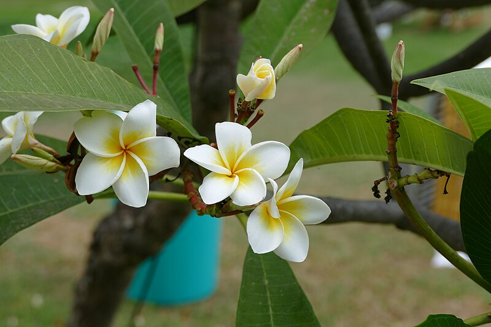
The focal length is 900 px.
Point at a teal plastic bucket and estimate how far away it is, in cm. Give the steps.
Position in the image: (182, 265)
Edge pixels: (146, 300), (220, 219)
Size in pixels = √((220 - 146)² + (300 - 219)²) = 110 px
Actual size ≈ 31.9 cm
Distance = focal length × actual size / size in pixels = 900 × 31.9 / 110 = 261.0 cm
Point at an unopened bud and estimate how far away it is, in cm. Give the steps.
Position in the image: (37, 163)
Edge pixels: (10, 157), (66, 170)
Size in pixels = √((66 - 10)² + (170 - 157)²) = 57 px
Actual size ≈ 4.3 cm
Distance = focal length × actual size / size in pixels = 900 × 4.3 / 57 = 67.9 cm
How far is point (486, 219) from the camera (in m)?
0.662
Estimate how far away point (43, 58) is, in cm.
64.1
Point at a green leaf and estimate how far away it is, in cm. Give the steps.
Position in the image: (374, 145)
Edge pixels: (296, 137), (471, 146)
Size in pixels = √((471 - 296)² + (146 - 137)²) = 175 px
Actual size ≈ 13.5 cm
Distance = focal length × actual size / size in pixels = 900 × 13.5 / 175 = 69.4 cm
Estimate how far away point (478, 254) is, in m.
0.685
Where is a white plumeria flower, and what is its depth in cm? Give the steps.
Position in the image: (123, 153)
Edge pixels: (75, 180), (170, 138)
Size in pixels = √((170 - 75)² + (180 - 138)²) = 104 px
Actual size ≈ 7.3 cm
Distance = focal length × actual size / size in pixels = 900 × 7.3 / 104 = 63.2 cm
